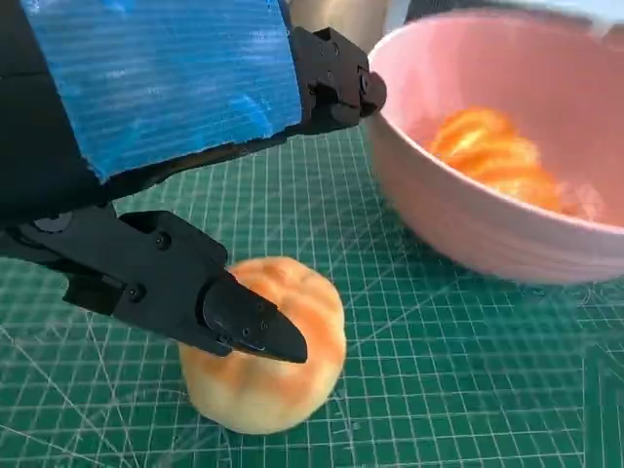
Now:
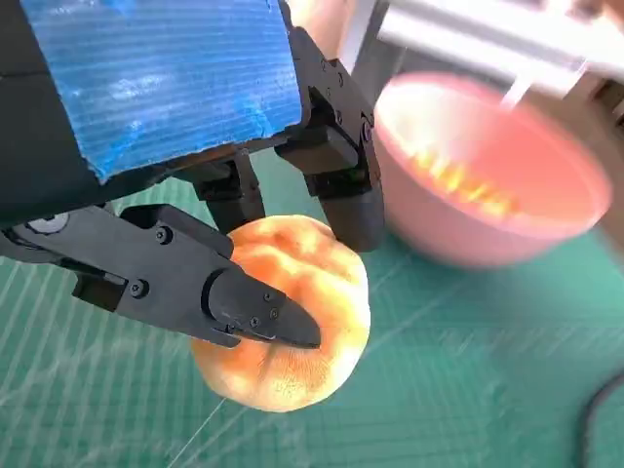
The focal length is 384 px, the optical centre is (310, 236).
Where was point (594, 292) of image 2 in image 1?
out of view
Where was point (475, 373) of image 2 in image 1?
[575, 319]
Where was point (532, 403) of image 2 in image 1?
out of view
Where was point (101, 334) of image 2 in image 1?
hidden
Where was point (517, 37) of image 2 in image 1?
out of view
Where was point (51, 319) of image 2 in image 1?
hidden
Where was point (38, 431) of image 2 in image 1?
[65, 367]
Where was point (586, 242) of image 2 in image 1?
out of view
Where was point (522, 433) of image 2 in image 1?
out of view
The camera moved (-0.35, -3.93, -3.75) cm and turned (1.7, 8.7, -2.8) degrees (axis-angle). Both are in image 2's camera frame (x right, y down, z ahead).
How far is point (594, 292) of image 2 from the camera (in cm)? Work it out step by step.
Same point in image 1: out of view, so can't triangulate
Estimated depth ≈ 38.2 cm
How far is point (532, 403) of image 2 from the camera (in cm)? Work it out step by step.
Same point in image 1: out of view, so can't triangulate
Estimated depth ≈ 27.7 cm
